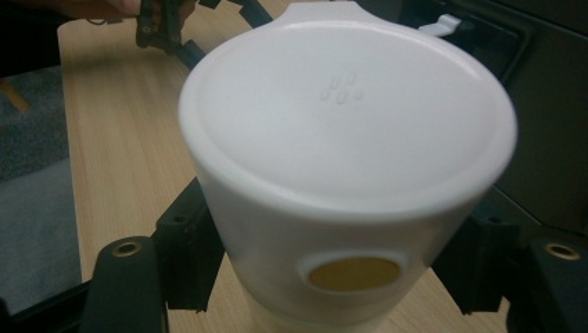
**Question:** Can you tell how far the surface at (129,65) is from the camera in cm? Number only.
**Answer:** 35.9

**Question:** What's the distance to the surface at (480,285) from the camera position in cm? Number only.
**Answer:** 7.3

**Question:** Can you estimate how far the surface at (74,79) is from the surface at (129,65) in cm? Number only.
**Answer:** 6.0

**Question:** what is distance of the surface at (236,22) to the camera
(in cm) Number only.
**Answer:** 43.9

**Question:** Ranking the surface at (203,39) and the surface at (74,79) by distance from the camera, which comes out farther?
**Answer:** surface at (203,39)

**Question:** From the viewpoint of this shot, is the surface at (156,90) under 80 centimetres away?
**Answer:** yes

